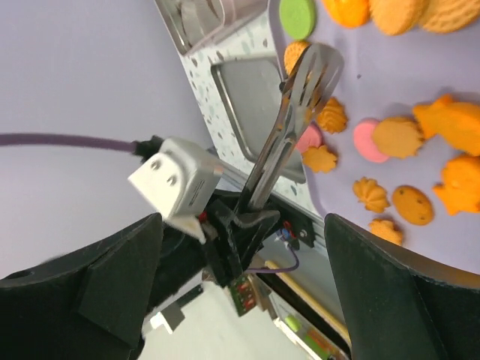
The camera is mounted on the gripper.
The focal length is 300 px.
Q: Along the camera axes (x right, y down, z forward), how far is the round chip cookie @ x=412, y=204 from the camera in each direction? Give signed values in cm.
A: [16.0, 1.9, 28.0]
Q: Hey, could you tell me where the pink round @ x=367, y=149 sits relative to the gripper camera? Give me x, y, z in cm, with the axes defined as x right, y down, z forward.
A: [12.1, -3.5, 29.1]
